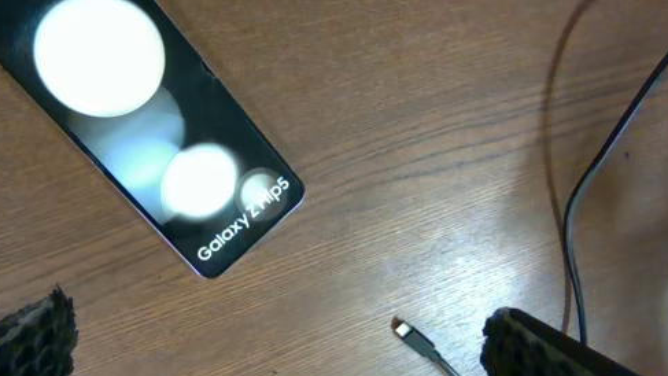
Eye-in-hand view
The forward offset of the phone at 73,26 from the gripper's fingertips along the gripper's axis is 141 millimeters.
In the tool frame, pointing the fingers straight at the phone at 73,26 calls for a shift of 99 millimeters left and 42 millimeters up.
